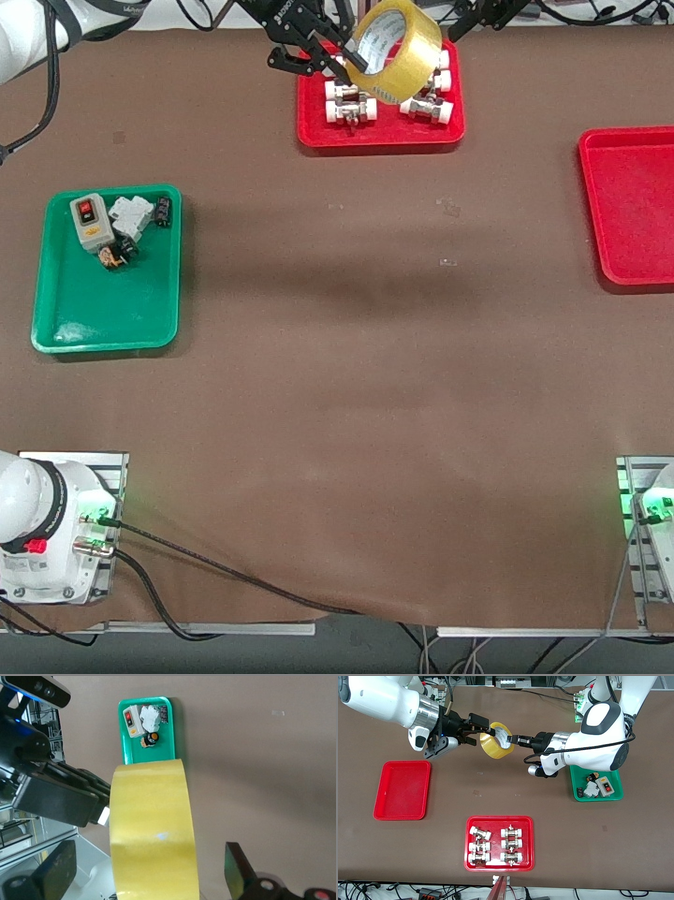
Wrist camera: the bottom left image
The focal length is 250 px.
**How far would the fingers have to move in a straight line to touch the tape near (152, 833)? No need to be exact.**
About 1 centimetre straight-line.

